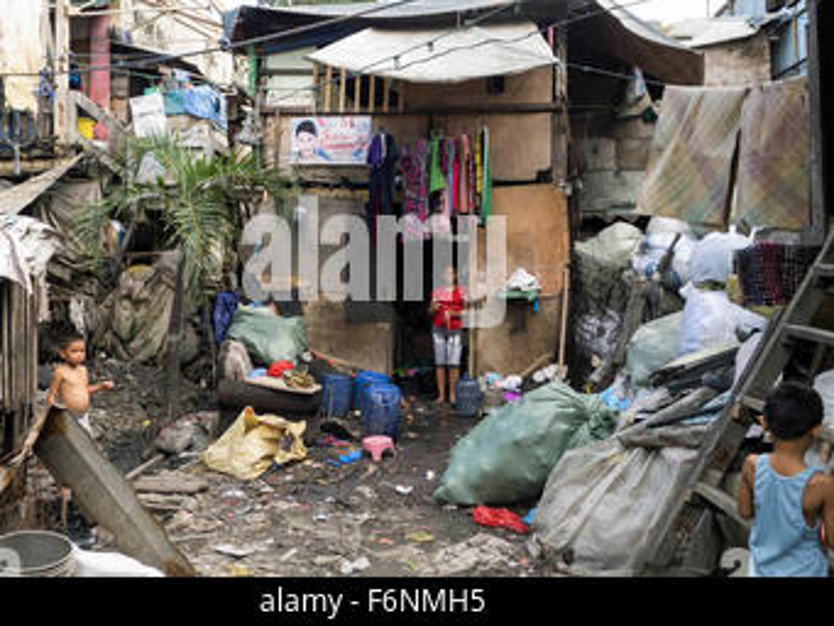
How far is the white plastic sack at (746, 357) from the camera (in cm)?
457.6
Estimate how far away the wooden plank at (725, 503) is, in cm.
345.3
